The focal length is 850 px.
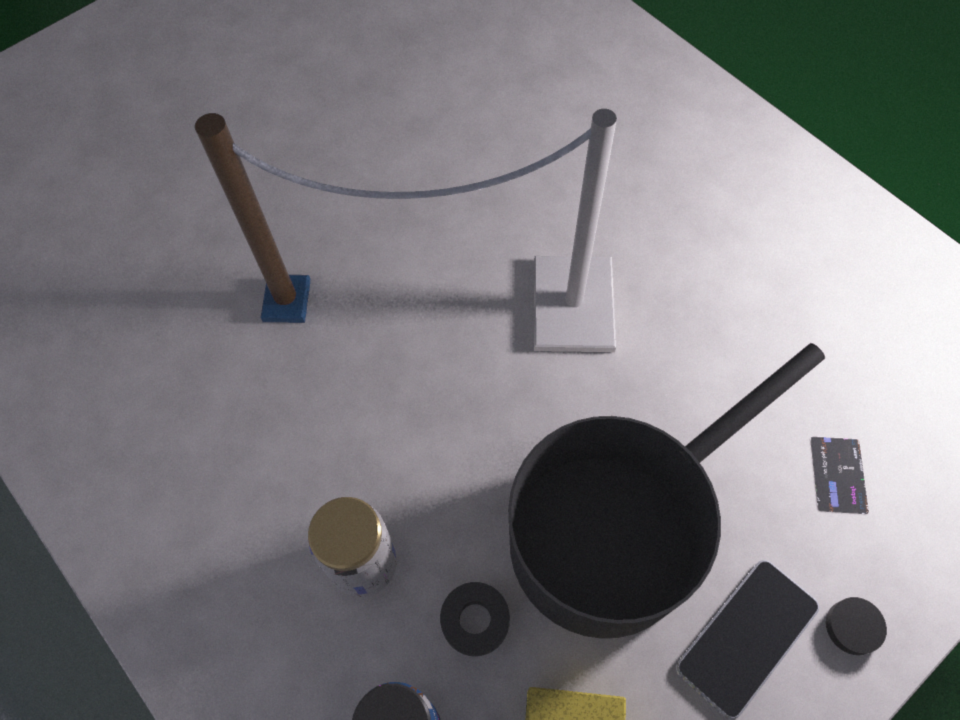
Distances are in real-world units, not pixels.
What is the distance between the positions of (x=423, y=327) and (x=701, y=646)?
46.9cm

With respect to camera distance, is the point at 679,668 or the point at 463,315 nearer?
the point at 679,668

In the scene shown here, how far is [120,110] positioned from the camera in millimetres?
1182

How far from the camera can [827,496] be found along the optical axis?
923 mm

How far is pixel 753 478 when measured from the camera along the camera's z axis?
0.934m

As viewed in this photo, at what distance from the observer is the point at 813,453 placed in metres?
0.945

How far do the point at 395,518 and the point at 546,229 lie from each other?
41.4cm

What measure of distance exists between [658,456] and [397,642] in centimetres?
32.8

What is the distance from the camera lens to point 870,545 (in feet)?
2.953

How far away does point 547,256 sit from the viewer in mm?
1048

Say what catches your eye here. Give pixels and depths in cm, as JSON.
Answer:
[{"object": "card", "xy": [839, 475], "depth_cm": 93.3}, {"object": "pot", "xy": [624, 514], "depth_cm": 91.5}]

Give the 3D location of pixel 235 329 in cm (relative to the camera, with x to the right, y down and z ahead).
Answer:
(-29.5, -3.7, 102.7)

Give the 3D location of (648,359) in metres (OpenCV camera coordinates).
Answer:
(0.198, -0.001, 1.000)

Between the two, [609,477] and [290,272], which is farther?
[290,272]

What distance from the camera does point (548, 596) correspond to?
0.770 m

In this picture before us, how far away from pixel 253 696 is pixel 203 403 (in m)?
0.330

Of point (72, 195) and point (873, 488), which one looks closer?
point (873, 488)

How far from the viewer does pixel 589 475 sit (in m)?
0.935
